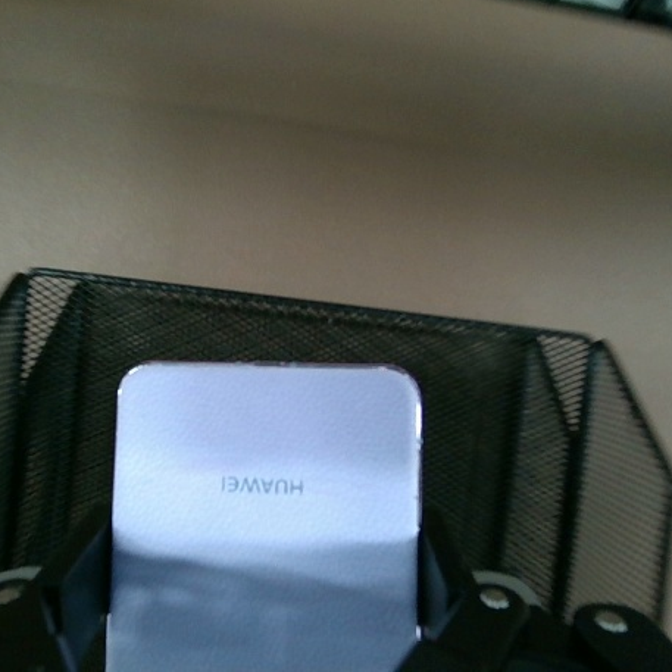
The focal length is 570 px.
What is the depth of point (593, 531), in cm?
23.5
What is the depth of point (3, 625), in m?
0.101
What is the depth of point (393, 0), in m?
0.304
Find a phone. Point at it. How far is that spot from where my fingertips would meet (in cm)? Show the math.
Where the fingertips would meet: pixel (272, 528), depth ≈ 16.4 cm
Phone: pixel (268, 477), depth ≈ 13.4 cm
Ahead = object depth − fingertip depth = 13.4 − 16.4 = -3.0 cm
Right of the fingertips ≈ 0.1 cm
Down from the fingertips ≈ -2.3 cm
Straight-line distance = √(ahead² + right² + down²) = √((-3.0)² + 0.1² + (-2.3)²) = 3.8 cm
